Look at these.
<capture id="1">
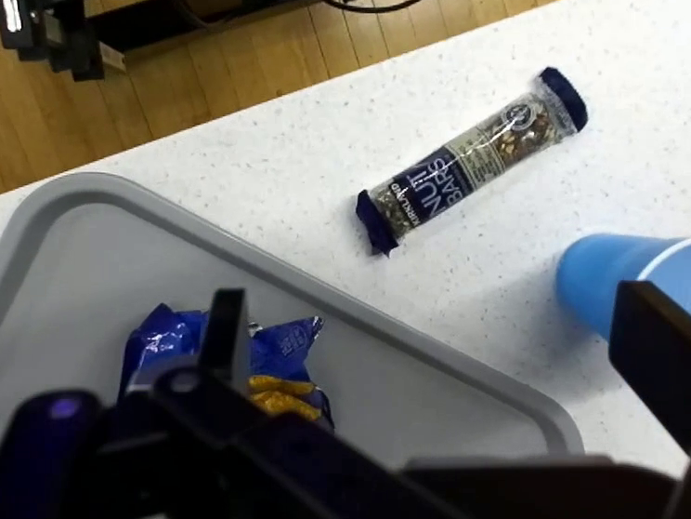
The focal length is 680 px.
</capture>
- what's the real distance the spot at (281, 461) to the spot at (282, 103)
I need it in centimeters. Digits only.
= 36
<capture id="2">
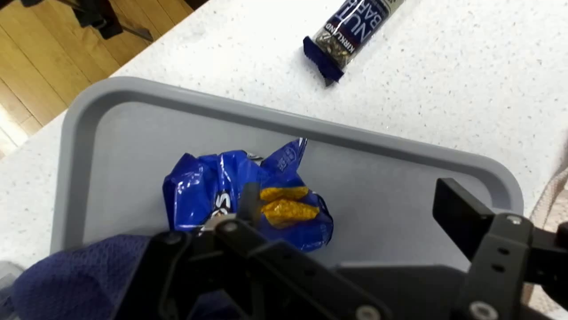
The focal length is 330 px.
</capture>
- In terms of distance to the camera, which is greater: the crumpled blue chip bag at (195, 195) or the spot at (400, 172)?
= spot at (400, 172)
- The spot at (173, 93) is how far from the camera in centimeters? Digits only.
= 27
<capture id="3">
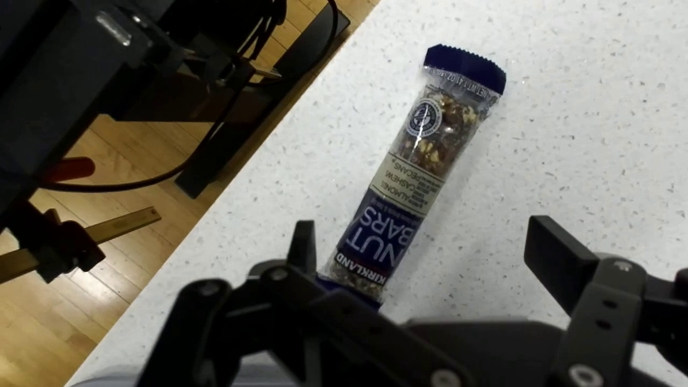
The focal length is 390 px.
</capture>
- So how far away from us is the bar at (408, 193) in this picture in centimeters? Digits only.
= 21
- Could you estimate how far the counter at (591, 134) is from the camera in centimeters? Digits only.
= 22
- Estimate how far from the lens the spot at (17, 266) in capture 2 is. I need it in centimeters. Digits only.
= 31
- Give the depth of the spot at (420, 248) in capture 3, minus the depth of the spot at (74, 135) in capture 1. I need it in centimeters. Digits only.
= -103
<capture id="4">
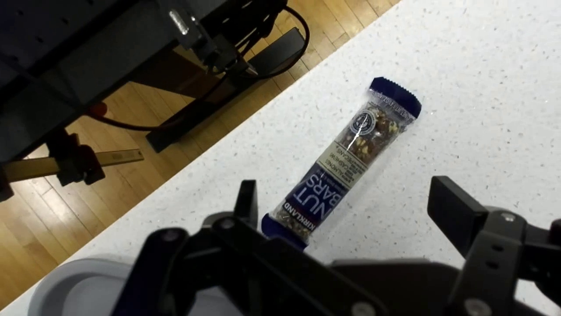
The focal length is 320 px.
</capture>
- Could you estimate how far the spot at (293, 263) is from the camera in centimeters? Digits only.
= 9
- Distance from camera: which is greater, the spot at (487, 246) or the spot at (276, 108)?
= spot at (276, 108)
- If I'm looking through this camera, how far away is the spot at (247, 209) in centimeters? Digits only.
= 13
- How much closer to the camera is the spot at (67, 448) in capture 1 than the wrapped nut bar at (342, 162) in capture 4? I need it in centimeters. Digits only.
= 15
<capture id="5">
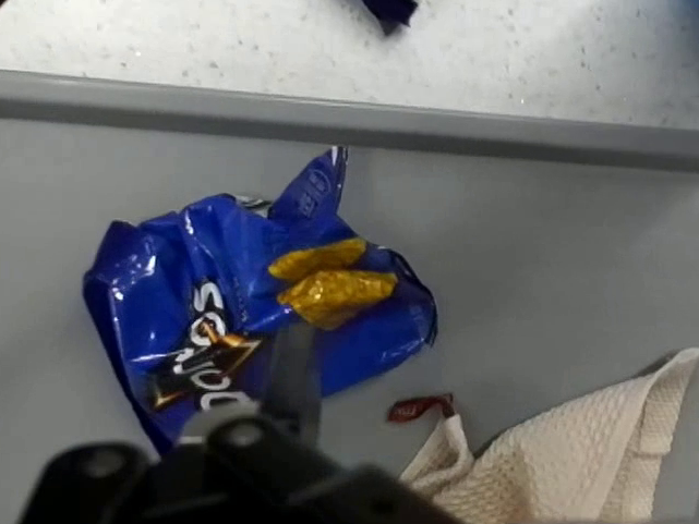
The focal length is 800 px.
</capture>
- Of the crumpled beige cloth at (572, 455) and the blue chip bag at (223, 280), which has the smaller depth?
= blue chip bag
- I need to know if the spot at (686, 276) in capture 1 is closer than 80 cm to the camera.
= yes
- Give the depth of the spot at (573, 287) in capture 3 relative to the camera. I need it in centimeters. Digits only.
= 13
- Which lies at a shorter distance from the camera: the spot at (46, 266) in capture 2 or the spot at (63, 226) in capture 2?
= spot at (46, 266) in capture 2
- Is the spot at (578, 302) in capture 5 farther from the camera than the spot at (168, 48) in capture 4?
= yes
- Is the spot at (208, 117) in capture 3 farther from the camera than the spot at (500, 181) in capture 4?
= yes
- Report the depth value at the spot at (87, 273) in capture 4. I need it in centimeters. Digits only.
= 27
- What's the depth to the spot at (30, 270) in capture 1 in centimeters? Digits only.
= 42
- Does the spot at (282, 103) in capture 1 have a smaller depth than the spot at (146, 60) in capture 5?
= no
